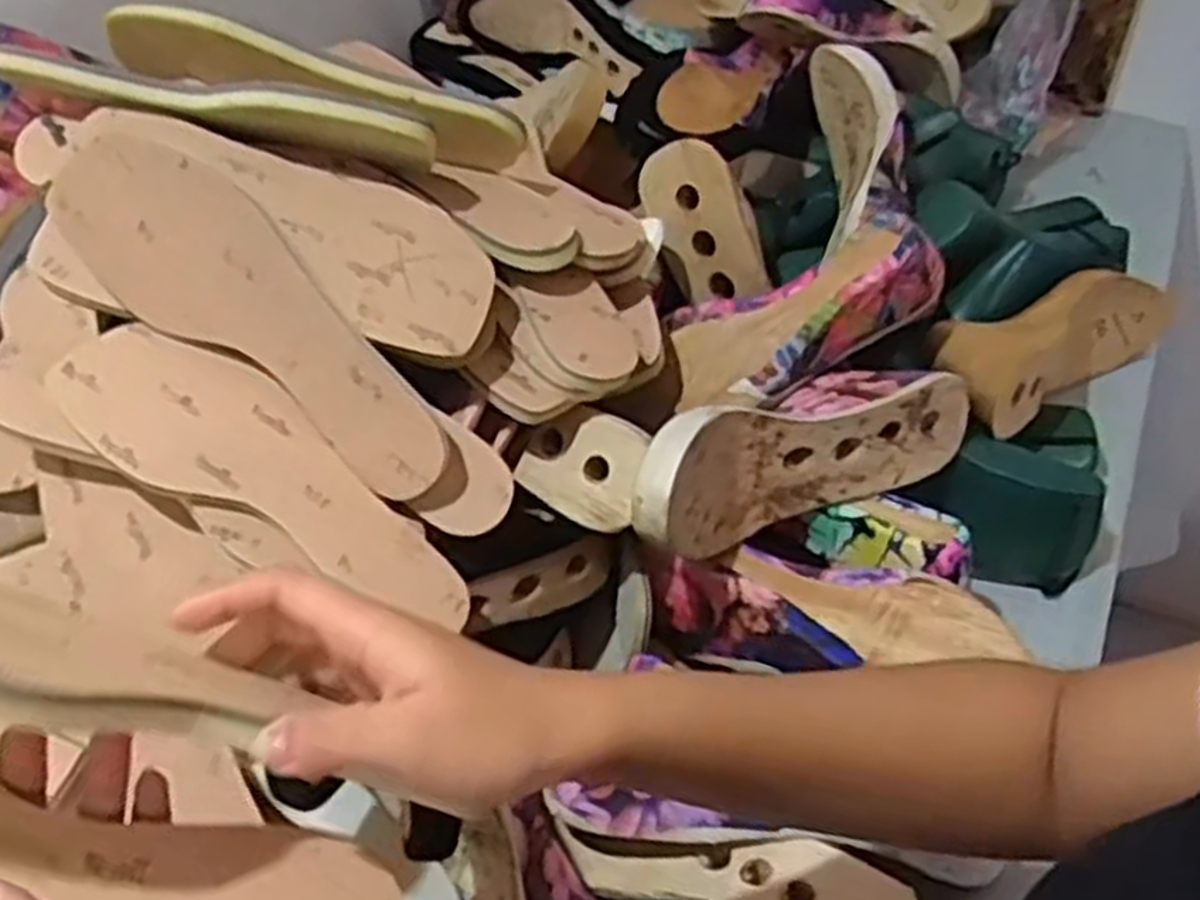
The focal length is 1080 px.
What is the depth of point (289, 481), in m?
0.526
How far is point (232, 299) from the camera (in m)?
0.538
